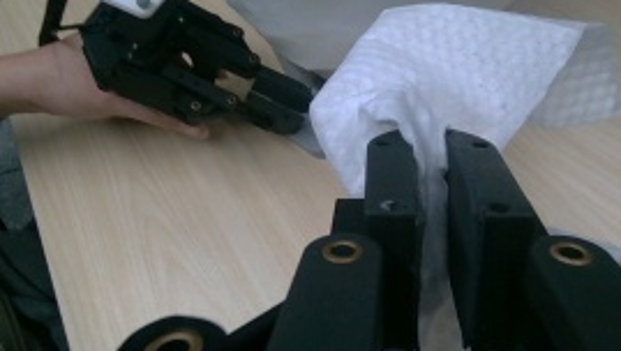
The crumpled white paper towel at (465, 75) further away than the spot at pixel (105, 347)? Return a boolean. false
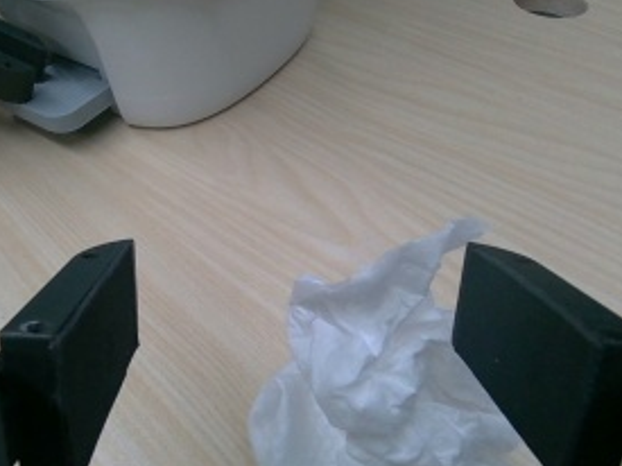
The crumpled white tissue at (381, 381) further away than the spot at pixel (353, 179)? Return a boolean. false
